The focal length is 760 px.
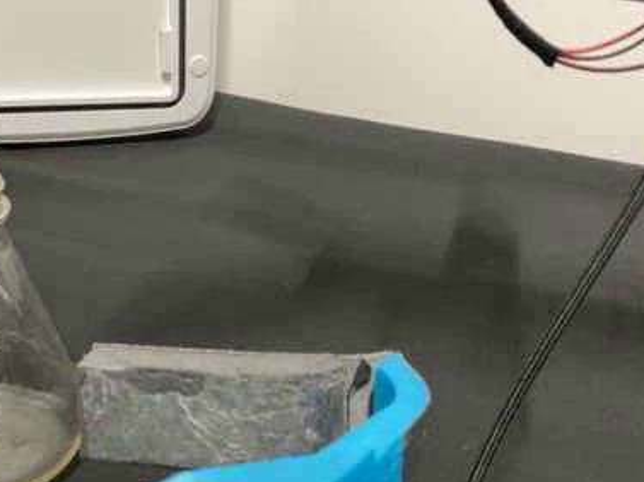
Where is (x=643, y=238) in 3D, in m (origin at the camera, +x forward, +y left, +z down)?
(0.550, -0.225, -0.001)

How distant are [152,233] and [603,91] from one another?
0.411 metres

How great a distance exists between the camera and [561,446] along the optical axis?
334mm

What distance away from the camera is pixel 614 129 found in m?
0.680

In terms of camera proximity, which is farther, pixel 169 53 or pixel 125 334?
pixel 169 53

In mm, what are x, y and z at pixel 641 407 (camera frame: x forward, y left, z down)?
(367, -152, 80)

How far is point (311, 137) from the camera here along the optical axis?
674 mm

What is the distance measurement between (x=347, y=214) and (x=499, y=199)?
0.427 feet

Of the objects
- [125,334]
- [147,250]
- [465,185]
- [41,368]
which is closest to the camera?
[41,368]

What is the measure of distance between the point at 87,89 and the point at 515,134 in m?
0.368

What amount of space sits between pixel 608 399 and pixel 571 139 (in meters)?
0.370

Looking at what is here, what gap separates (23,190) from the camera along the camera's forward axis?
1.690ft

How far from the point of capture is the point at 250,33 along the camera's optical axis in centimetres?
72.0

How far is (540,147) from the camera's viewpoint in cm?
70.0

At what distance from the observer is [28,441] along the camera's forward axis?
26.4cm

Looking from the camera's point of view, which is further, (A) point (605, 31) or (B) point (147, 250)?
(A) point (605, 31)

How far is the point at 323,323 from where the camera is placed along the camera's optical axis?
40.2 centimetres

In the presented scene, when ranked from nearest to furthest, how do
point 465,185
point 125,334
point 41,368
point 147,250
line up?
point 41,368 → point 125,334 → point 147,250 → point 465,185

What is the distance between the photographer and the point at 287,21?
709 mm

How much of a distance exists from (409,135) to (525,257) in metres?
0.229

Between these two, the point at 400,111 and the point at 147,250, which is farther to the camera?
the point at 400,111

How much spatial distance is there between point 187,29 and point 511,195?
0.936ft

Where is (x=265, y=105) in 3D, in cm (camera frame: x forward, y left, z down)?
(73.9, 5.4, -12.9)
